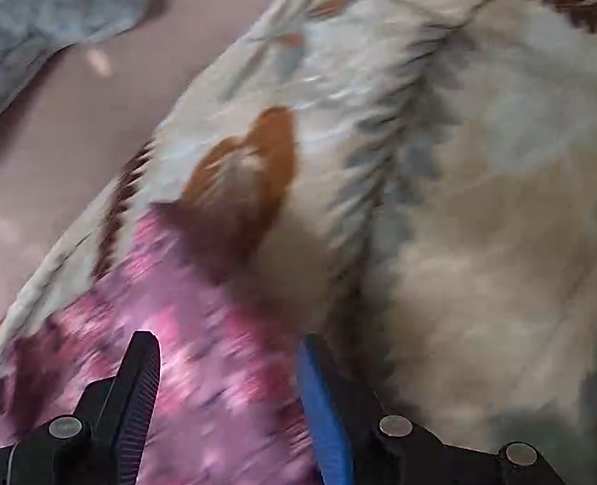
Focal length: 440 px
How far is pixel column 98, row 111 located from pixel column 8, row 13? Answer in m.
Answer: The distance is about 0.148m.
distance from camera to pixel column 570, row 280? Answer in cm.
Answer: 12.0cm or so.
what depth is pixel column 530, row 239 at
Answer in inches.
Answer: It's roughly 5.4in from the lens.
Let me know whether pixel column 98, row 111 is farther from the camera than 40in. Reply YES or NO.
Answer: NO
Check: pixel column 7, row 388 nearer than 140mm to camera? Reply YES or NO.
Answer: NO
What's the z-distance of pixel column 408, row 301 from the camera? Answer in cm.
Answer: It's about 17.1cm away.
